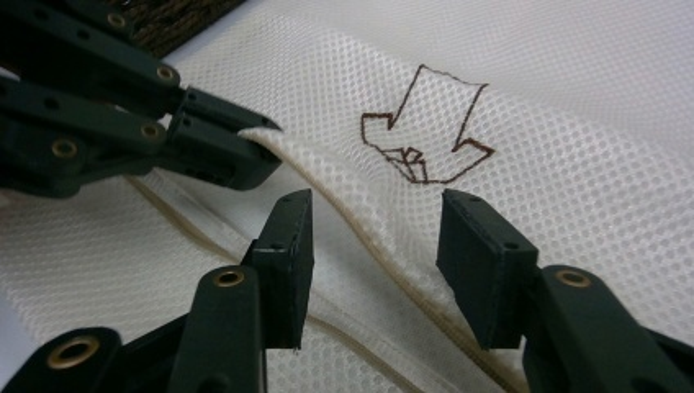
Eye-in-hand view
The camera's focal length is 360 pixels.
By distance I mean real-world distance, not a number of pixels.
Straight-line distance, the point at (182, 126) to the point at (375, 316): 8.3 centimeters.
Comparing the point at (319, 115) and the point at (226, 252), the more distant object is the point at (319, 115).
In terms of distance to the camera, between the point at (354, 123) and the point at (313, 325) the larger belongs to the point at (354, 123).
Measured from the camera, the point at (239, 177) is 13.1 centimeters away.
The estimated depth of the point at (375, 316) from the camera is 9.9 centimeters.
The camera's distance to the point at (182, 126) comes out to 11.3 centimeters.
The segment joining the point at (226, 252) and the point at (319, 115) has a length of 8.0 centimeters.
